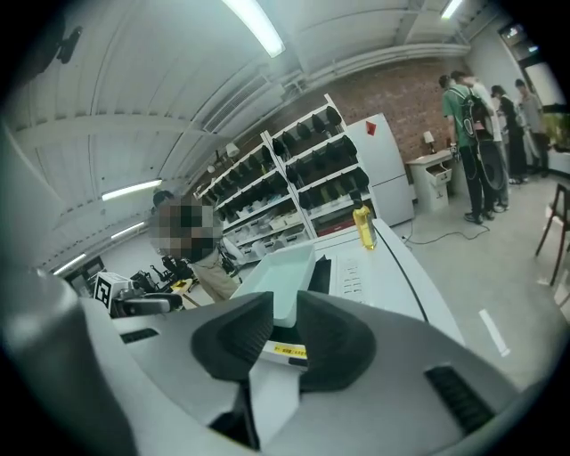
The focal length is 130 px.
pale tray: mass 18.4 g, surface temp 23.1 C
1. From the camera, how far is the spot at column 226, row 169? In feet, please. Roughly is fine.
8 ft
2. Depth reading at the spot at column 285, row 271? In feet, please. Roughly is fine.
1 ft
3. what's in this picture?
A fisheye view past dark gripper jaws to a white surface with a pale tray and a yellow object on it, in a room with shelves of dark items, a brick wall and several people standing around.
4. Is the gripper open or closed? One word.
Open
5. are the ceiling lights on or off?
switched on
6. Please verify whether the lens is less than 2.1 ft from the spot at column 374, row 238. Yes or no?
yes
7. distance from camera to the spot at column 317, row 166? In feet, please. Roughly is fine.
5 ft
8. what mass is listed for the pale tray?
The pale tray's mass is listed as 18.4 g.
